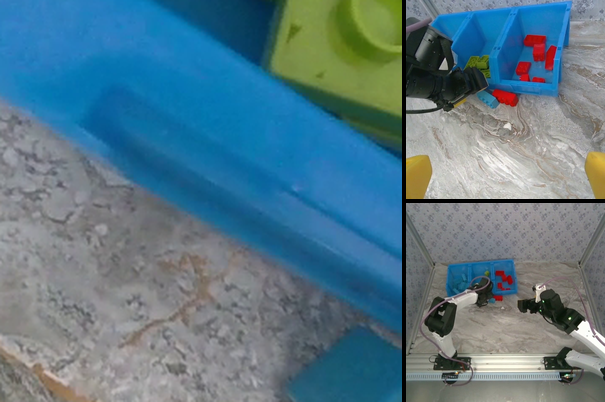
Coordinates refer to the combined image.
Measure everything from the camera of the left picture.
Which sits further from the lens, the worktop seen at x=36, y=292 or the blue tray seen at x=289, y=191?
The worktop sits farther back.
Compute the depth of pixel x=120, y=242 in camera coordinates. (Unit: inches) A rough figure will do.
It's roughly 5 in from the lens.
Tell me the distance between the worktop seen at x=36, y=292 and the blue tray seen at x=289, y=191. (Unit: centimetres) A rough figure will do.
Looks like 7 cm.
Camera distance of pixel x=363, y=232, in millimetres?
It's 68 mm away.
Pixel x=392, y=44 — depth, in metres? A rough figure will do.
I'd estimate 0.10 m.
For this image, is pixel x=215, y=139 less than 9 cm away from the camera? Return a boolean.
true
